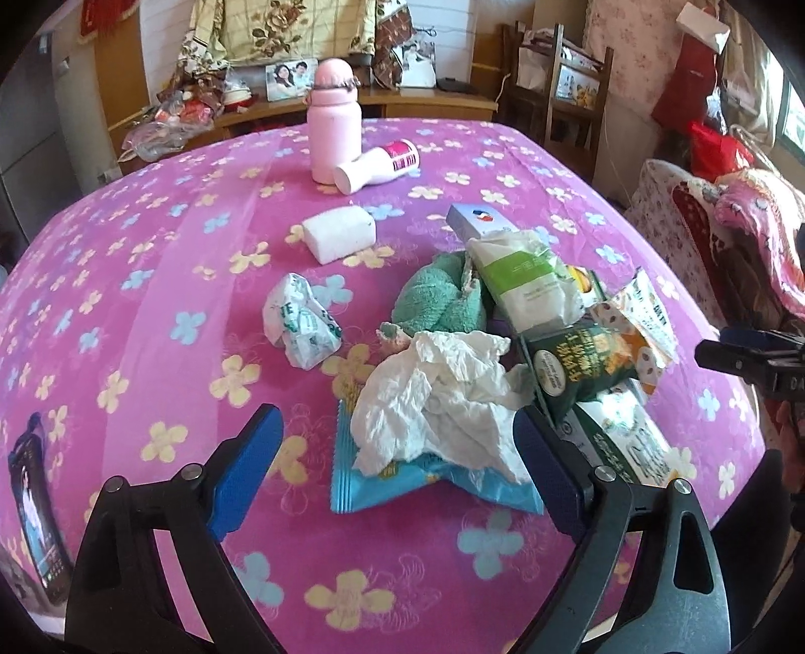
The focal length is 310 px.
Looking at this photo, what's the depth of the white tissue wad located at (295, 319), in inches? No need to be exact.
Around 7 in.
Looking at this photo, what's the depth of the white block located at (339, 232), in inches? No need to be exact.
Around 10 in.
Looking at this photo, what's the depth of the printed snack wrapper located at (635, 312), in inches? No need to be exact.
Around 8 in.
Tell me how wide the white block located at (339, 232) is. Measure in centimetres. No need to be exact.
I'd say 6 cm.
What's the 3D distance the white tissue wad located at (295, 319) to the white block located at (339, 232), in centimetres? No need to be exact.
10 cm
